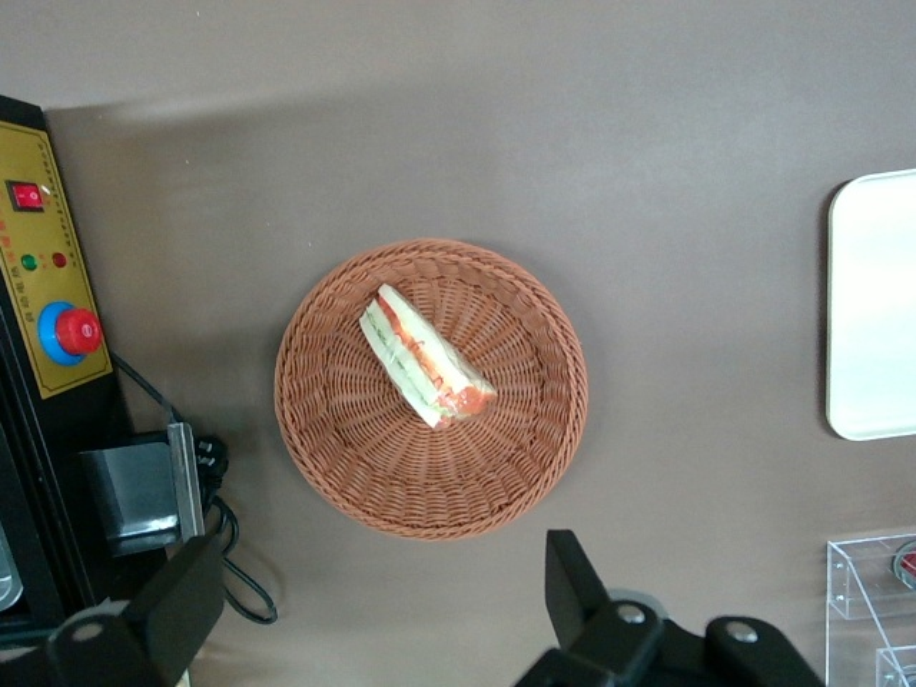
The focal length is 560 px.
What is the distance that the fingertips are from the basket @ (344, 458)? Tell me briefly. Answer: Approximately 422 millimeters.
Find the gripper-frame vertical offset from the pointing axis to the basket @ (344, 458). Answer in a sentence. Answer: Move the gripper 124 millimeters down.
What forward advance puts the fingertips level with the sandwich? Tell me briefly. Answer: Approximately 302 millimeters.
